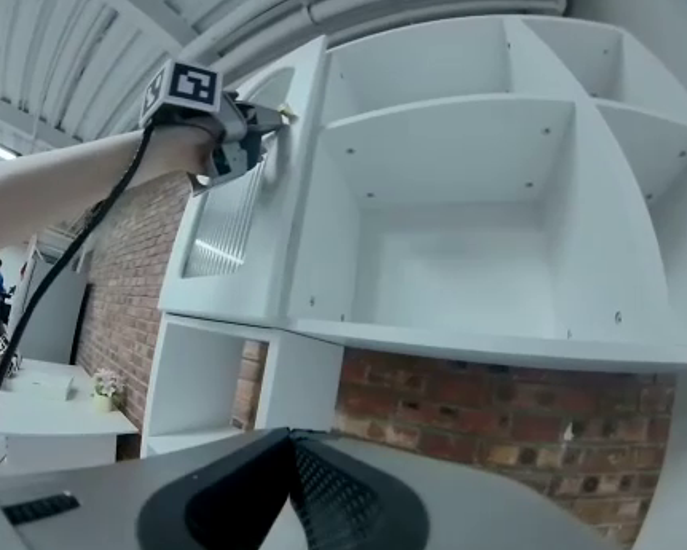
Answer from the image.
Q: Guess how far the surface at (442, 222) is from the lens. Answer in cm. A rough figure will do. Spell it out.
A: Fifty-two centimetres.
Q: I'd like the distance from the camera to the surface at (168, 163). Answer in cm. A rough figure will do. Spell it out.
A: Twenty-three centimetres.
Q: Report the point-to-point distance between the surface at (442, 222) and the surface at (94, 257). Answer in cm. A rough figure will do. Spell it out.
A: Two hundred ninety centimetres.
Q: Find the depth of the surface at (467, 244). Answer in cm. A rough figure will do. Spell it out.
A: Forty-nine centimetres.
